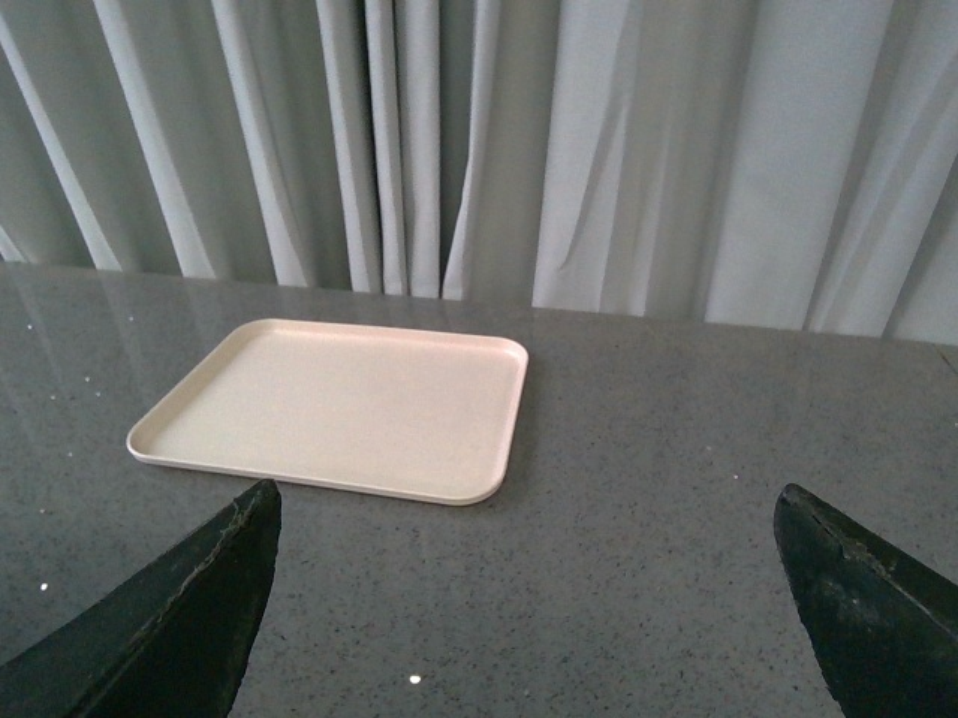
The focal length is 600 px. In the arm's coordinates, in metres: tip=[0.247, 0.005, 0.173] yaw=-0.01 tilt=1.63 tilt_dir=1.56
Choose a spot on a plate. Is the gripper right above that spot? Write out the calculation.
Plate: at (343, 404)
Going straight down, the gripper lands: below the picture
Gap right in the picture ~ -0.134 m
Gap up in the picture ~ 0.378 m
Picture right, in the arm's axes = (cos(yaw), sin(yaw)) = (cos(-0.01), sin(-0.01)) = (1.000, -0.010)
Picture up, in the arm's axes = (-sin(yaw), cos(yaw)) = (0.010, 1.000)
Move = gap right * picture right + gap up * picture up = -0.134 * (1.000, -0.010) + 0.378 * (0.010, 1.000) = (-0.130, 0.379) m
Goal = tip + move = (0.247, 0.005) + (-0.130, 0.379) = (0.117, 0.384) m
Distance to move = sqrt((-0.130)**2 + 0.379**2) = 0.401 m
Lined up (within 0.02 m)? 0.401 >= 0.02, so no
